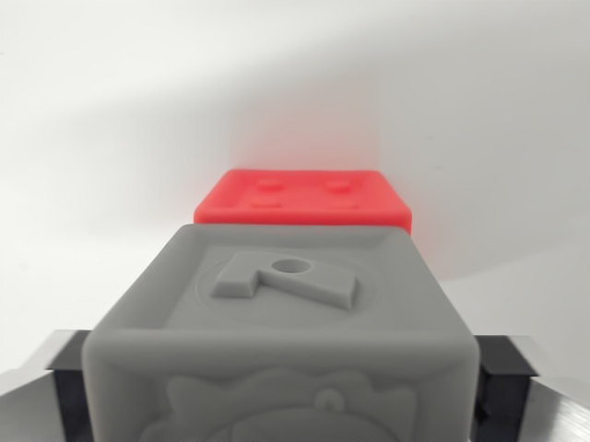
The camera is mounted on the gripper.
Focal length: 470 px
### I'd like the distance from the camera to the surface at <299, 151>.
A) 3 inches B) 10 inches C) 4 inches D) 6 inches
D

### I'd like the distance from the camera to the surface at <488, 147>.
A) 9 inches B) 4 inches C) 6 inches
C

### I'd like the distance from the camera to the surface at <306, 167>.
A) 18 inches B) 9 inches C) 6 inches D) 13 inches
C

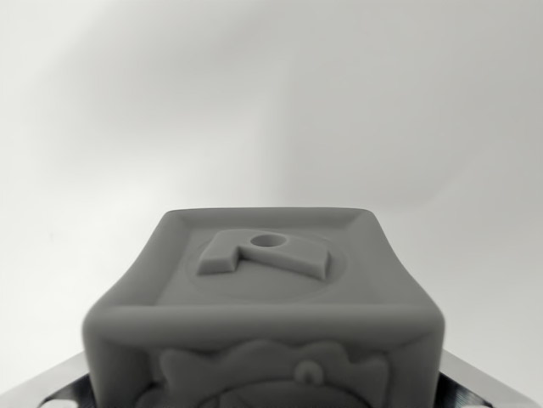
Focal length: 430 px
### I'd like the distance from the camera to the surface at <81, 203>.
A) 4 inches B) 2 inches C) 1 inch D) 7 inches
D

### I'd like the distance from the camera to the surface at <180, 72>.
A) 6 inches B) 10 inches
A

### I'd like the distance from the camera to the surface at <252, 187>.
A) 7 inches B) 13 inches
A

